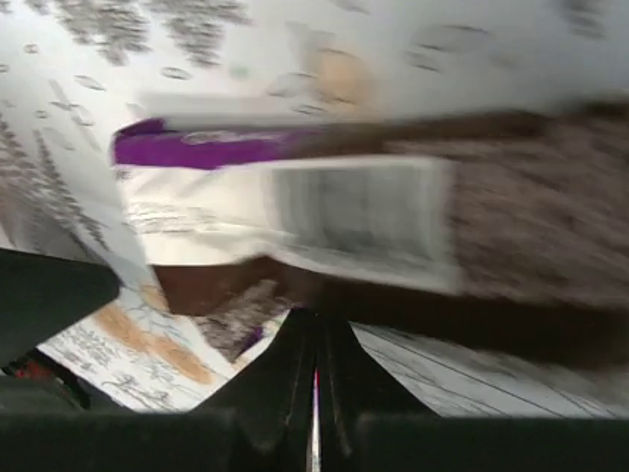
**I'm checking: the point at (x=335, y=404) further than 100 mm from the camera? Answer yes or no.**
no

**depth of the point at (x=496, y=201)
Use millimeters.**
94 mm

**In this picture, how far from the camera is the point at (x=395, y=166) (millimeters)?**
97 mm

